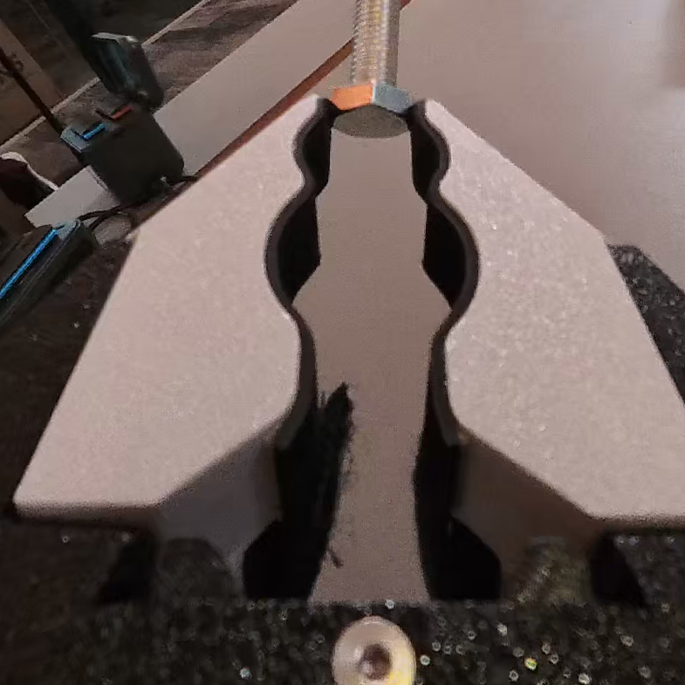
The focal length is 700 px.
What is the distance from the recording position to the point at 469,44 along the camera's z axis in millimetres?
378

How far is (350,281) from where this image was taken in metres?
0.284

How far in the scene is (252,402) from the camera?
0.252 feet

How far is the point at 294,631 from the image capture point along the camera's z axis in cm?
5.8

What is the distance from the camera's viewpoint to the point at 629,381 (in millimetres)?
78

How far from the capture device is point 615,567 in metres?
0.067
